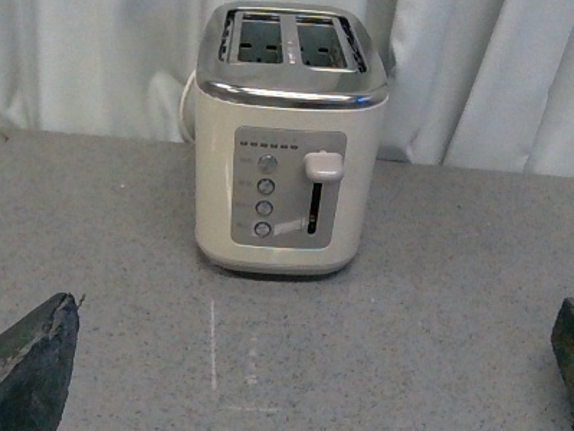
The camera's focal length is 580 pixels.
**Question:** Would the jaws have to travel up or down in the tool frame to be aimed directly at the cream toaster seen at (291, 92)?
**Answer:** down

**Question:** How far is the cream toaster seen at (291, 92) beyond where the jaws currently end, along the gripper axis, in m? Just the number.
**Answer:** 0.324

